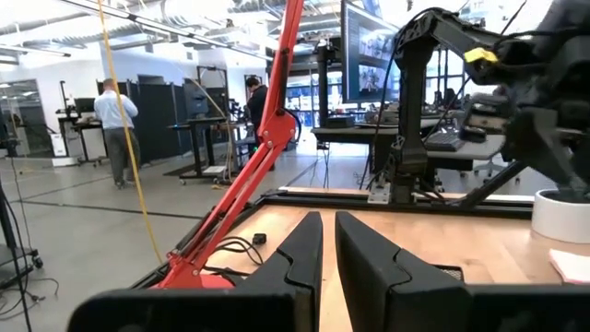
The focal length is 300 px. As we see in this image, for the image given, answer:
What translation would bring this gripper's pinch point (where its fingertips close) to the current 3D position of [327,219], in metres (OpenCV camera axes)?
(0.061, 0.098, 0.590)

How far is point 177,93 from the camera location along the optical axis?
526.1 centimetres

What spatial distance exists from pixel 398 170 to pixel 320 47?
0.931 m

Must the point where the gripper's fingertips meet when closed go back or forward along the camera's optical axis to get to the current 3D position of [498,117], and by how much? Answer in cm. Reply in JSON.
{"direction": "forward", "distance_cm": 21.0}

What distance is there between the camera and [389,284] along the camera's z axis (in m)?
0.058

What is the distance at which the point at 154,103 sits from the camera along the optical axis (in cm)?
511.6

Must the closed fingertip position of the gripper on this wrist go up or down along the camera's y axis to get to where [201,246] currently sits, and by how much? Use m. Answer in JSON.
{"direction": "down", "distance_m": 0.075}

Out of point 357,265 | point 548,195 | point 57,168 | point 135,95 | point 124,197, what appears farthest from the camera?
point 57,168

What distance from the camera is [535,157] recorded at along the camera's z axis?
11.41 inches

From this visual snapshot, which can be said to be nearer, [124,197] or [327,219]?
[327,219]

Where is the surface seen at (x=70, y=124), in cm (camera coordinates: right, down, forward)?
(-406.2, -79.0, 529.1)

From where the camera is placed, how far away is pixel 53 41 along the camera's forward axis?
4.934 meters

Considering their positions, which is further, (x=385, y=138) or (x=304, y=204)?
(x=385, y=138)

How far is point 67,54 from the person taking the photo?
16.850 feet

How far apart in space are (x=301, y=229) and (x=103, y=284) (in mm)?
2450

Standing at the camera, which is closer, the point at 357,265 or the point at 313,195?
the point at 357,265

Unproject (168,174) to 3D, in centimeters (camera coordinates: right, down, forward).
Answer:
(-216.0, 9.5, 498.4)

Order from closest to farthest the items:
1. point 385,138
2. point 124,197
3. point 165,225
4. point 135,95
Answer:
point 385,138
point 165,225
point 124,197
point 135,95

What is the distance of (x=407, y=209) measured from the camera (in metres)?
0.708

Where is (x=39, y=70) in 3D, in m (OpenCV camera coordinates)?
(-4.455, -1.700, 5.098)

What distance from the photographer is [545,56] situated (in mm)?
336

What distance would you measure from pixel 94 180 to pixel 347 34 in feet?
16.935

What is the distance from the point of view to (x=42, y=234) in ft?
9.396

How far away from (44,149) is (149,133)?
2.018m

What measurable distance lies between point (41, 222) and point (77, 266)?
4.674ft

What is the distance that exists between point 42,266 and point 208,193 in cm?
187.2

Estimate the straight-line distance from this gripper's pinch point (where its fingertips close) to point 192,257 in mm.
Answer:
296
